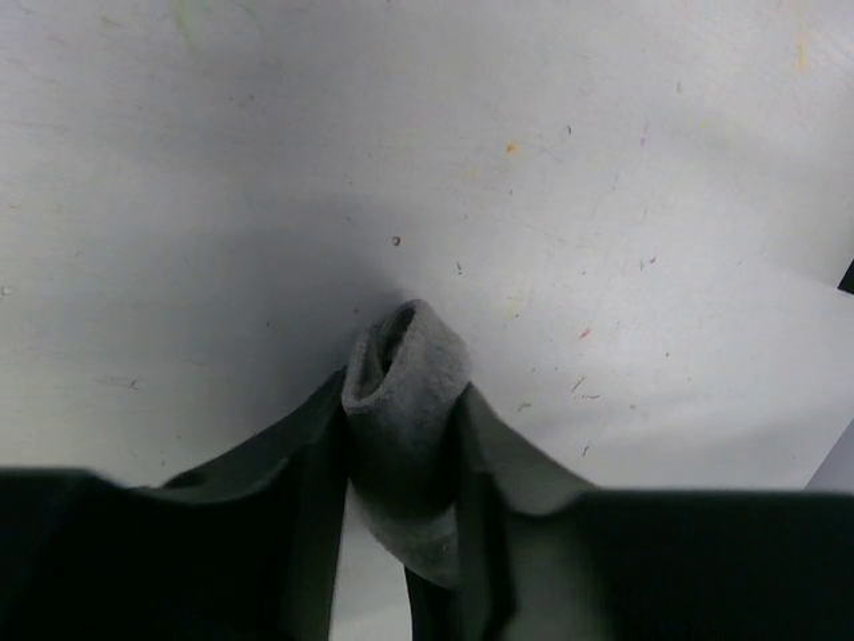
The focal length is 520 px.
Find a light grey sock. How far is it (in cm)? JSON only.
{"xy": [410, 366], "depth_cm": 12.5}
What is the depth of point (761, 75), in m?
0.194
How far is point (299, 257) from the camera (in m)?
0.133
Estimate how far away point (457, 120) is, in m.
0.137
